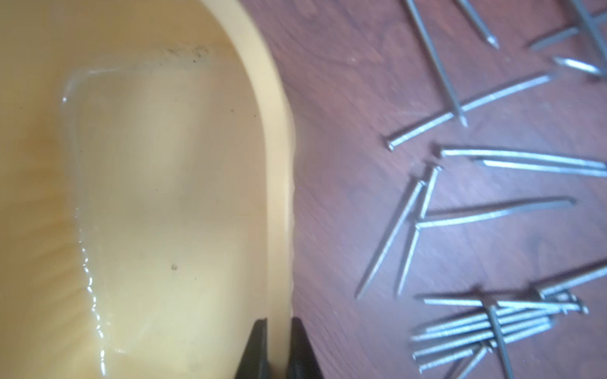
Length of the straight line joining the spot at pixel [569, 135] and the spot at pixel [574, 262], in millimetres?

That's roughly 61 mm.

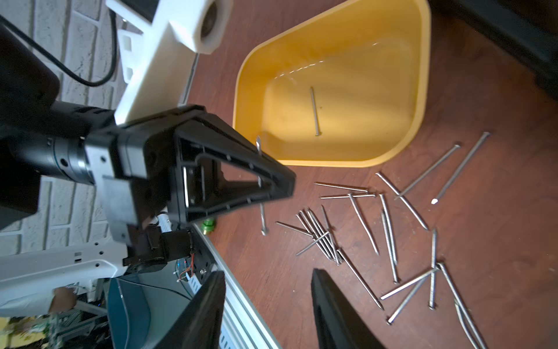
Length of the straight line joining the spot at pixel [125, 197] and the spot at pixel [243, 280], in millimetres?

That's roughly 317 mm.

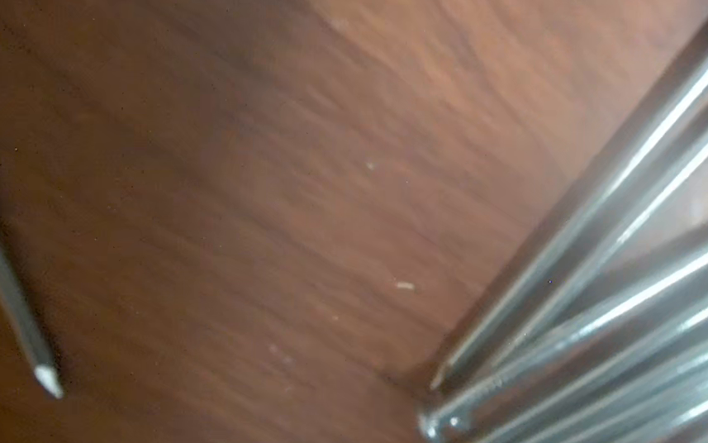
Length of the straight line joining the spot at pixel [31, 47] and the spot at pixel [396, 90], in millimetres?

That's roughly 46 mm.

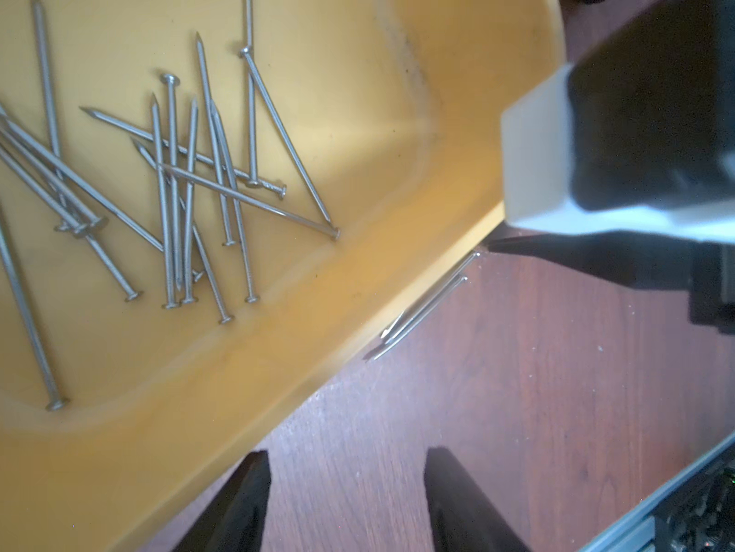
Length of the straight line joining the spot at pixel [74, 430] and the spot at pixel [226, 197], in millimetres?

That's roughly 102 mm.

